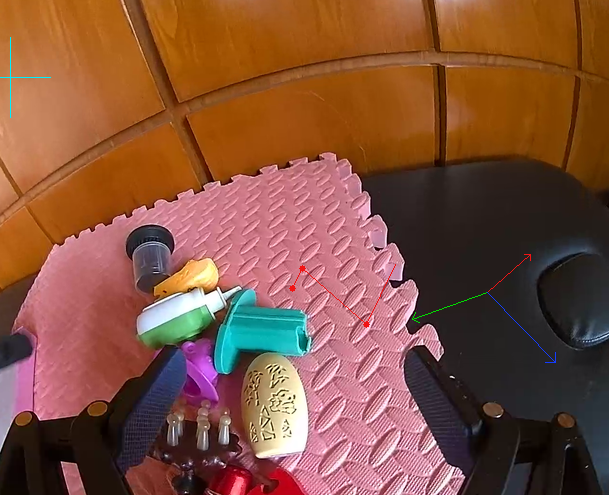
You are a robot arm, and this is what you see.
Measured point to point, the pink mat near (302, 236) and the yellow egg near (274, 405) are 184 mm apart.
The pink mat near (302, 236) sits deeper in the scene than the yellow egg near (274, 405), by 150 mm.
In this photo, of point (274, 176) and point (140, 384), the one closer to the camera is point (140, 384).
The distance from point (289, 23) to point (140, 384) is 401 mm.
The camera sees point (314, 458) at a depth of 152 mm.
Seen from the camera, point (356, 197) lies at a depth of 339 mm.
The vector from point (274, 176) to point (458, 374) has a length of 340 mm.
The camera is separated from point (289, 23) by 298 mm.
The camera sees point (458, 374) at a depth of 175 mm.
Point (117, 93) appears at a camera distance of 314 mm.
